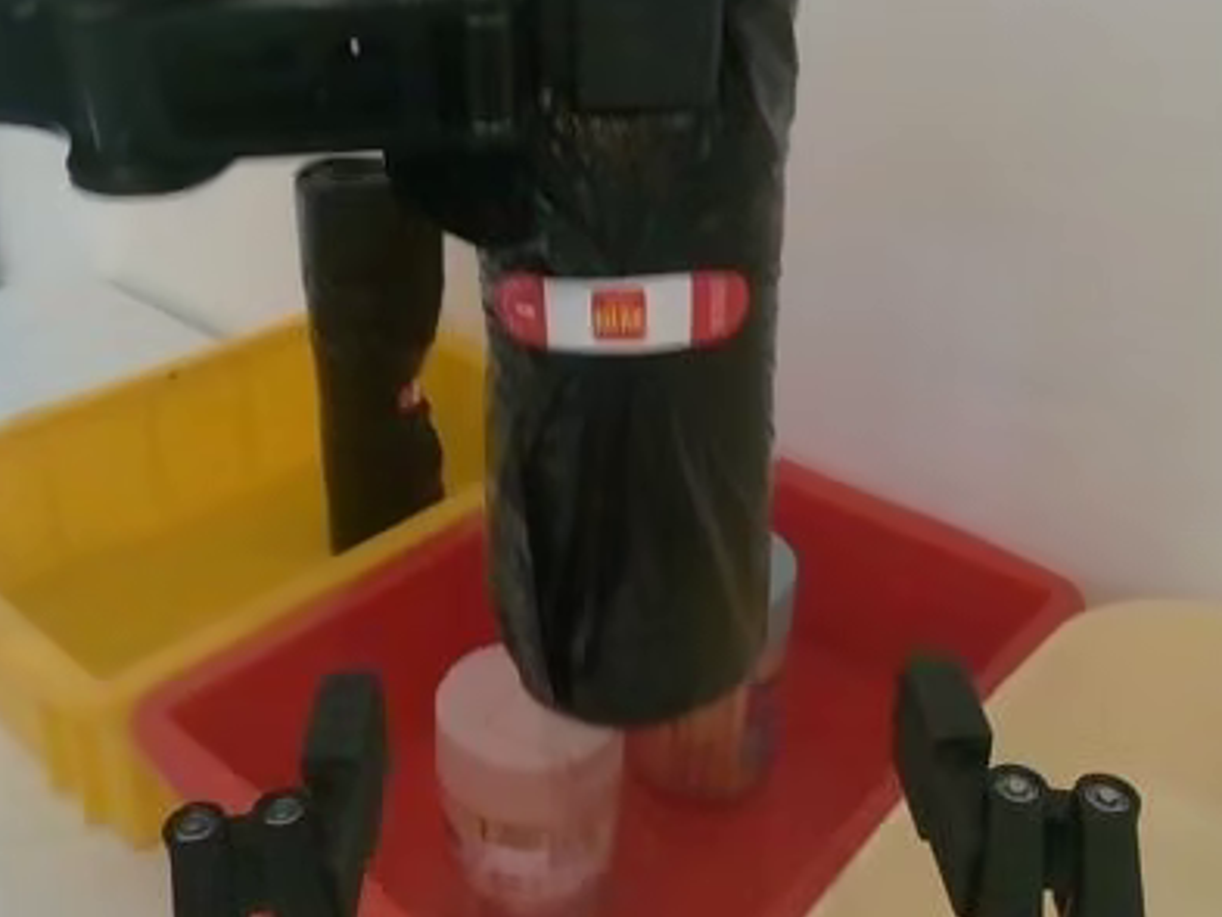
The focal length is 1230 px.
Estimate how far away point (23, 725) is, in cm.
39.3
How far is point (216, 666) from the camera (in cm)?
34.9
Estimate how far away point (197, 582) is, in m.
0.498
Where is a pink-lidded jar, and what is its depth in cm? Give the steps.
Pixel: (530, 781)
Edge pixels: (446, 806), (617, 806)
Size in pixels = 617 - 446 = 171 px
Real size ≈ 4.4 cm
Depth = focal length · real size / size in pixels = 1230 · 4.4 / 171 = 31.6 cm
